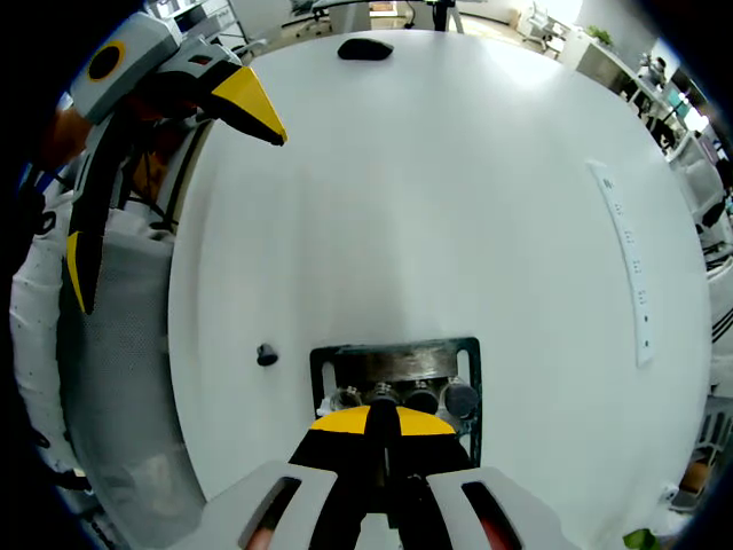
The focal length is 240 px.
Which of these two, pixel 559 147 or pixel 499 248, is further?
pixel 559 147

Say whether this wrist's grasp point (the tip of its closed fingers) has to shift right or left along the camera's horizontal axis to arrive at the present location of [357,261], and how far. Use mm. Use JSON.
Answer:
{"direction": "left", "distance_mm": 21}

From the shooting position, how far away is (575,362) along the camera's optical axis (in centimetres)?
17.5

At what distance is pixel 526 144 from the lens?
0.723 feet

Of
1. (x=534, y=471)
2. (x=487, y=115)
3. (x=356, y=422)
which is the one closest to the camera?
(x=356, y=422)

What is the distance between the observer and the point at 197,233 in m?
0.221

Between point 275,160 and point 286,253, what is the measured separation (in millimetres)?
122

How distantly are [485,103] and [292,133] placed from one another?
0.260 meters

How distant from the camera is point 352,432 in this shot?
0.266 feet

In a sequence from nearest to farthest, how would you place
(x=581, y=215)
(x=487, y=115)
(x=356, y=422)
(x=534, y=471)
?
(x=356, y=422) < (x=534, y=471) < (x=581, y=215) < (x=487, y=115)

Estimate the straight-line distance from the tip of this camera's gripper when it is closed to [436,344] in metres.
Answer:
0.050

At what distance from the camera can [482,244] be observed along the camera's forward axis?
0.200 meters

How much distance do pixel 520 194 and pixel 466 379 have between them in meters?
0.192

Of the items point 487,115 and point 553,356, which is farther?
point 487,115

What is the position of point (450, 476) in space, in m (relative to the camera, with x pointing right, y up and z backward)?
(0.021, -0.054, -0.054)

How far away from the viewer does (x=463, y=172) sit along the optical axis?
0.704 ft

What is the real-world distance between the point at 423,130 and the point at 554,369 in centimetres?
28.6

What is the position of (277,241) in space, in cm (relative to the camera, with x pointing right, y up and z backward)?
(-9.4, 4.7, -21.1)

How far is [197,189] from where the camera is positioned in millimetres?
234

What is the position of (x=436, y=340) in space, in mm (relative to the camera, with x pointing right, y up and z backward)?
(47, -39, -186)

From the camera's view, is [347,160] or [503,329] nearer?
[503,329]

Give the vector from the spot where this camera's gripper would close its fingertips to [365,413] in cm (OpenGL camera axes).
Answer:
(-0.9, 0.9, 3.0)

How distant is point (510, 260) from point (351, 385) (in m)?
0.171

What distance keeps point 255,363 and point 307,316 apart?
0.220 feet

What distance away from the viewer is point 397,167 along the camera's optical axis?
0.218 metres

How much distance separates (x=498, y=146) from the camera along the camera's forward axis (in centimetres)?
22.0

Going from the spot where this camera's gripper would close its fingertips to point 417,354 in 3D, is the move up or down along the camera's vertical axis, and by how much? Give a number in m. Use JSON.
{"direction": "up", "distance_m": 0.022}
